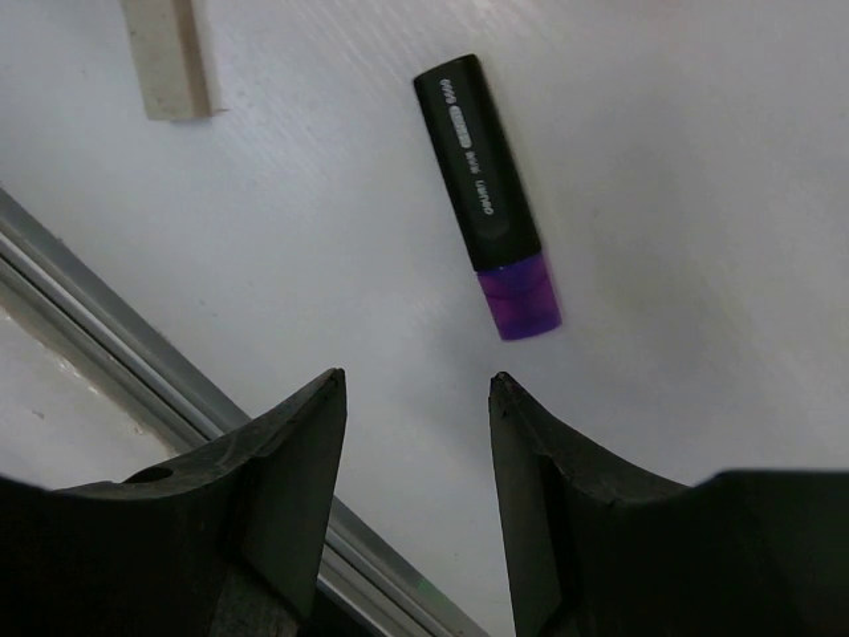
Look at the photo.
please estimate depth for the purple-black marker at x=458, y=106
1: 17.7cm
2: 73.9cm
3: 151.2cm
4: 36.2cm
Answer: 1: 17.7cm
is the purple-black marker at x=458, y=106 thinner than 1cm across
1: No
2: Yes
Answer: 1: No
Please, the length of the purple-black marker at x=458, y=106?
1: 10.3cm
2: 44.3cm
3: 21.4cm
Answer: 1: 10.3cm
